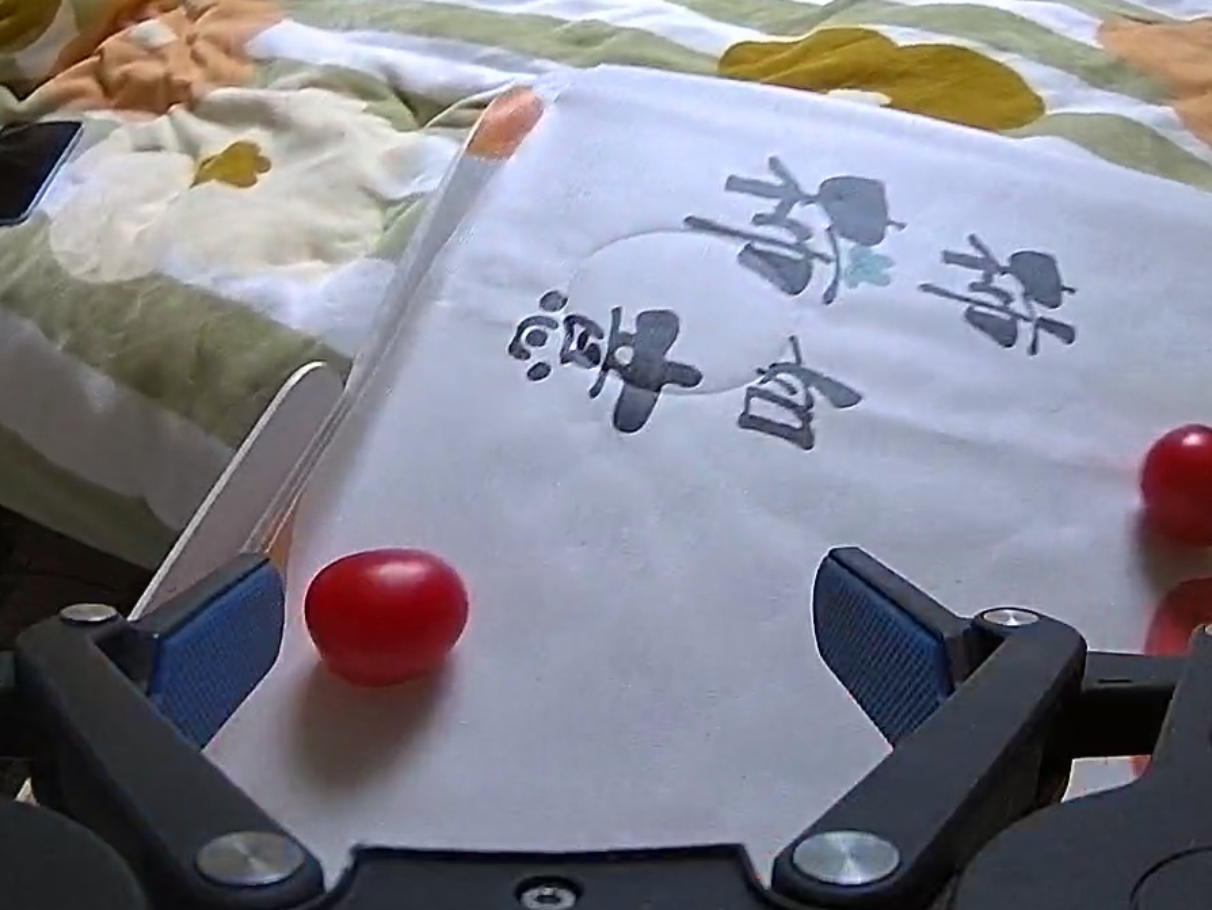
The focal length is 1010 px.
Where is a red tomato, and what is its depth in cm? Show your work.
Position in the image: (387, 616)
Edges: (387, 549), (387, 686)
Size in the image = 686 − 549 = 137 px
True size ≈ 3.0 cm
Distance = focal length × true size / size in the image = 1010 × 3.0 / 137 = 22.1 cm
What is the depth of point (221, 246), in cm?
60.0
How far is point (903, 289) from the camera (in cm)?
30.0
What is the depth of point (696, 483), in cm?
25.2
